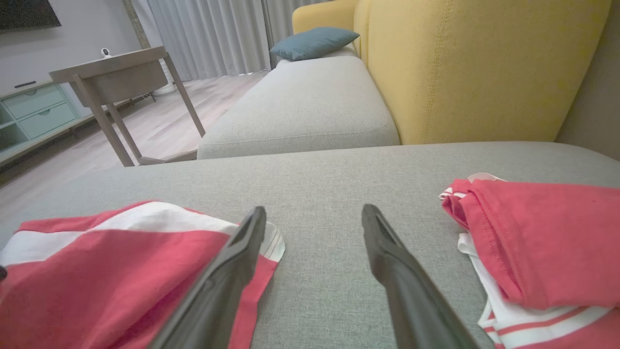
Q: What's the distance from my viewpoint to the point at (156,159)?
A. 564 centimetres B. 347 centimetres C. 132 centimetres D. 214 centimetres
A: C
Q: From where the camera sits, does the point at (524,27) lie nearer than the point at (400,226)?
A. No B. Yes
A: A
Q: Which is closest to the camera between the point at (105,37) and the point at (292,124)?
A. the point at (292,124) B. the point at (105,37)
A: A
